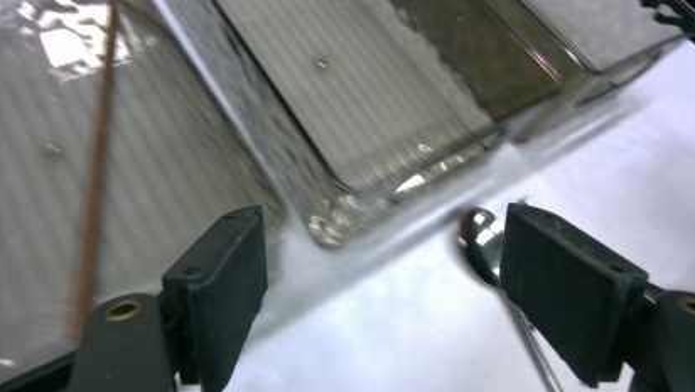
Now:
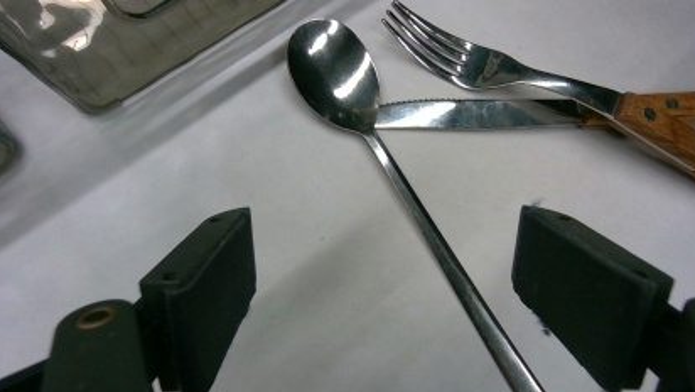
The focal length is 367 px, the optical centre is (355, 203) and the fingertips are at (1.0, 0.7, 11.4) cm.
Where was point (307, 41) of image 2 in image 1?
[477, 230]
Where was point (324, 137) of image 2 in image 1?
[475, 288]
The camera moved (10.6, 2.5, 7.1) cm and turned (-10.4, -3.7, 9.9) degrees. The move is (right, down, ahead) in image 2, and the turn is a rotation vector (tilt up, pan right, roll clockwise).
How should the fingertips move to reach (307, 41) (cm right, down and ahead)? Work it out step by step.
Same point in image 1: (477, 230)
Lens distortion: small
Without the rotation = (477, 230) rotated by (10.4, 3.7, -9.9) degrees = (502, 139)
Parallax in x = 502 − 307 = 195 px
Pixels from centre = 502 − 355 = 147 px
Depth = (focal length × move right − pixels from centre × move ahead) / parallax = (367 × 10.6 − 147 × 7.1) / 195 = (3890.2 − 1043.7) / 195 = 2846.5 / 195 = 14.6 cm
Right of the camera = (x − centre x) × depth / focal length = (307 − 355) × 14.6 / 367 = -1.9 cm
Down from the camera = (y − centre y) × depth / focal length = (41 − 203) × 14.6 / 367 = -6.4 cm
From the fingertips = (right, down, depth) − fingertips = (-1.9, -6.4, 14.6) − (1.0, 0.7, 11.4) = (-2.9, -7.1, 3.2) cm
Would the fingertips close on that exact spot? no
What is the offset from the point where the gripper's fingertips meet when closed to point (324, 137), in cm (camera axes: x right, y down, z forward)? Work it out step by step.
Same point in image 1: (475, 288)
Lens distortion: small
Without the rotation = (475, 288) rotated by (10.4, 3.7, -9.9) degrees = (506, 198)
Parallax in x = 506 − 324 = 182 px
Pixels from centre = 506 − 355 = 151 px
Depth = (focal length × move right − pixels from centre × move ahead) / parallax = (367 × 10.6 − 151 × 7.1) / 182 = (3890.2 − 1072.1) / 182 = 2818.1 / 182 = 15.5 cm
Right of the camera = (x − centre x) × depth / focal length = (324 − 355) × 15.5 / 367 = -1.3 cm
Down from the camera = (y − centre y) × depth / focal length = (137 − 203) × 15.5 / 367 = -2.8 cm
From the fingertips = (right, down, depth) − fingertips = (-1.3, -2.8, 15.5) − (1.0, 0.7, 11.4) = (-2.3, -3.5, 4.1) cm
Would the fingertips close on that exact spot? no
